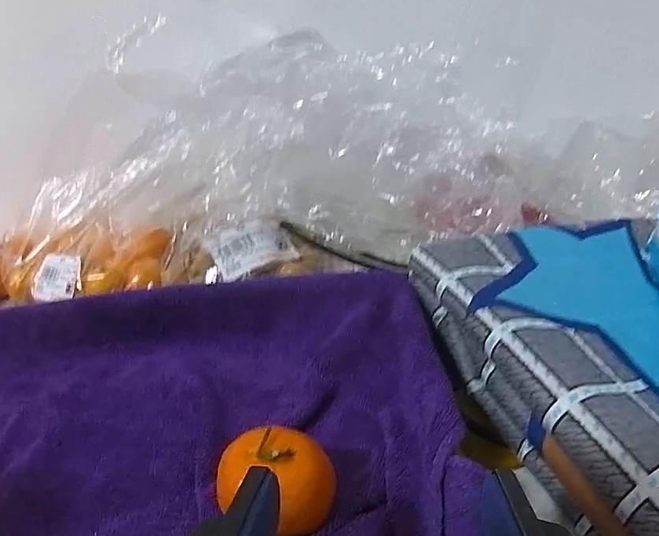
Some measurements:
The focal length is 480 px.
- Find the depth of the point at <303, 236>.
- 31.7 centimeters
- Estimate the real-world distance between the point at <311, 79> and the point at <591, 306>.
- 26.3 centimeters
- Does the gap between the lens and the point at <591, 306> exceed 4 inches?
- yes
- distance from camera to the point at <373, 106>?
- 35.6 centimeters
